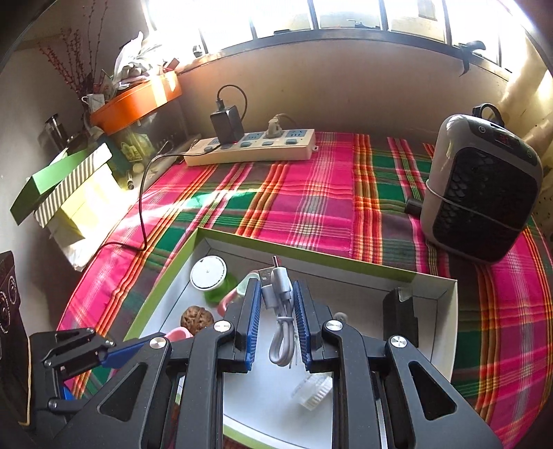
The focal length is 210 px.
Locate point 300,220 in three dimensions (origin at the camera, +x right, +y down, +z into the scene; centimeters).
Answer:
(2.8, -1.2, 23.6)

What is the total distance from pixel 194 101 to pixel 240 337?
0.593 metres

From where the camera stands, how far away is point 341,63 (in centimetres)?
30.7

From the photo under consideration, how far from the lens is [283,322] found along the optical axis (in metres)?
0.109

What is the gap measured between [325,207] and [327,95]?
0.290m

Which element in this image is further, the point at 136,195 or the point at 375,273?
the point at 136,195

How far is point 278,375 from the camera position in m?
0.134

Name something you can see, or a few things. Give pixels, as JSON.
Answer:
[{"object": "grey cable", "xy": [281, 311]}]

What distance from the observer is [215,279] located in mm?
164

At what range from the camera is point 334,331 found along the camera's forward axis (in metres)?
0.074

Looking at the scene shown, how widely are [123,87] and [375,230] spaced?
53.7cm

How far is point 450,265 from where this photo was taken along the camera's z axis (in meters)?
0.157

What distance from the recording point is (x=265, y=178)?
309mm

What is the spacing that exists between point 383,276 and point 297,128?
41.2 centimetres

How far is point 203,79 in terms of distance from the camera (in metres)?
0.419

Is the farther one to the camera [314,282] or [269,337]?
[314,282]

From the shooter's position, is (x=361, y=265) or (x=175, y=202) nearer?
(x=361, y=265)

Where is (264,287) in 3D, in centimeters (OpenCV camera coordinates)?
(-0.6, 3.1, 11.4)
